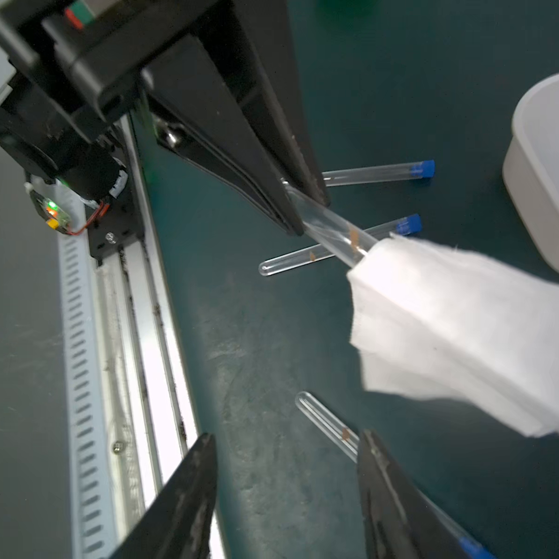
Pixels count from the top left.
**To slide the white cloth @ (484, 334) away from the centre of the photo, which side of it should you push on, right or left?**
Left

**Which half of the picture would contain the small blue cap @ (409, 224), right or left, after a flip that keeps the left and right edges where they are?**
Right

